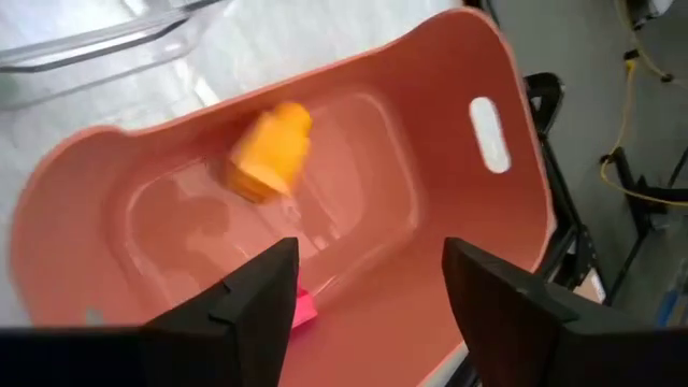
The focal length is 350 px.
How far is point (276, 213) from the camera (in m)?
0.276
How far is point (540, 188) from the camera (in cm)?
26.1
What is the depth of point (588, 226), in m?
2.209
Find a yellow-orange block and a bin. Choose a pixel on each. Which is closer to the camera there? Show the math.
Yellow-orange block: at (269, 151), depth ≈ 23.6 cm
Bin: at (452, 204), depth ≈ 32.2 cm
Compare the depths: 23.6 < 32.2
Answer: yellow-orange block
